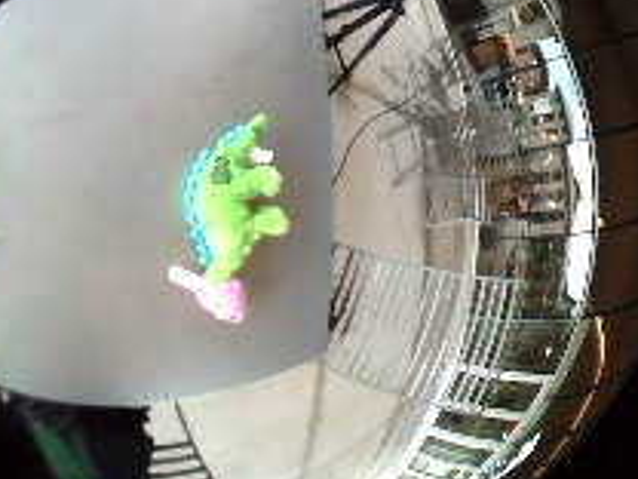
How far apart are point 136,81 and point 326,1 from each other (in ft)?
8.04

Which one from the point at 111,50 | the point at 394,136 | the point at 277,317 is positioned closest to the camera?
the point at 111,50

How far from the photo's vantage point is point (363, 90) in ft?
5.88

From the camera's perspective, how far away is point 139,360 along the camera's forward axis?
0.927 feet

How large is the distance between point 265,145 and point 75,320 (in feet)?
1.31

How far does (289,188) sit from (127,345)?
14.59 inches

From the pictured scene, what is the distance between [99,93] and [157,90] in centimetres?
8.1

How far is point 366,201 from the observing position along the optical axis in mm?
2005

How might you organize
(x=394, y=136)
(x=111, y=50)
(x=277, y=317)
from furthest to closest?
(x=394, y=136), (x=277, y=317), (x=111, y=50)

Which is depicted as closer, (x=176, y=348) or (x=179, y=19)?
(x=179, y=19)

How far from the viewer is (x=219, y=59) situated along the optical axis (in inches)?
9.89

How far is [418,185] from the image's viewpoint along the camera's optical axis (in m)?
2.27

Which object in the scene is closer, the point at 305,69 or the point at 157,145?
the point at 157,145

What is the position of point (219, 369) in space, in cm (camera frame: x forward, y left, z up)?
(38.2, 16.5, -25.0)

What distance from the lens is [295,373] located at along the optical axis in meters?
1.86

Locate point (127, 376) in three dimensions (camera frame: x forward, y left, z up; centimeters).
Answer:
(27.2, 28.4, -24.8)

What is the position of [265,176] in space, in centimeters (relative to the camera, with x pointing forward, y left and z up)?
(26.6, 6.3, 7.5)

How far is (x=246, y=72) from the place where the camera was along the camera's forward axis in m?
0.28

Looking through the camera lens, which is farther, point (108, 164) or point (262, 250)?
point (262, 250)

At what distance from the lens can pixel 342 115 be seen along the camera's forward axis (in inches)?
68.34

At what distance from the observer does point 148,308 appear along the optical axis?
27.8 cm

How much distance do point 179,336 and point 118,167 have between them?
0.893ft

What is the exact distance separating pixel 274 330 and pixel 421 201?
225.6 centimetres
